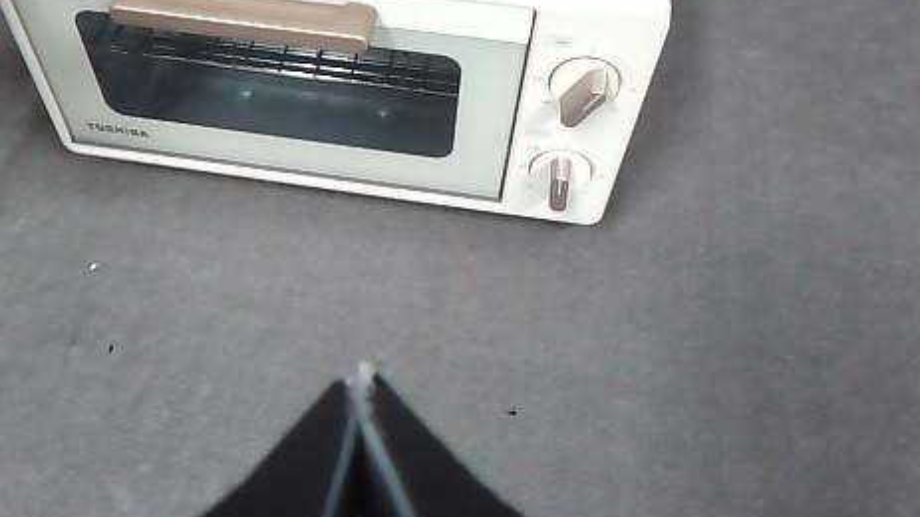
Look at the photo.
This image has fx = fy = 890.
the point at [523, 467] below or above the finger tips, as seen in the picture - below
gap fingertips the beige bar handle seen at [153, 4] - 36.3 cm
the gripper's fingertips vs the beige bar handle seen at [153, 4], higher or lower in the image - lower
